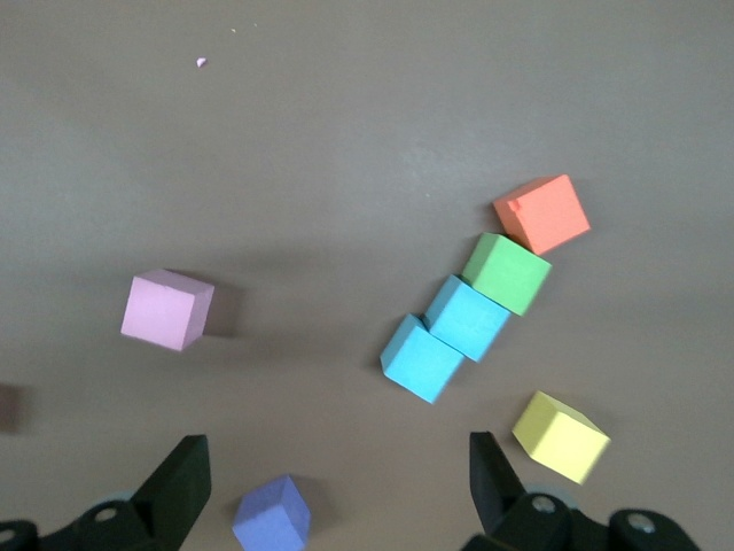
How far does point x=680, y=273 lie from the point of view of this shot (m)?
Around 0.501 metres.
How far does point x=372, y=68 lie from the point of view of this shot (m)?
Around 0.462 metres.
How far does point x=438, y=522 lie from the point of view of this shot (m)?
Around 0.538 metres.
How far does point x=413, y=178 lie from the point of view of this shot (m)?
Around 0.479 metres.
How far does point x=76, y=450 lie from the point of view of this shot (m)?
Around 0.511 metres.
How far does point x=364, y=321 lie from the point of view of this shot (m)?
Around 0.501 metres.
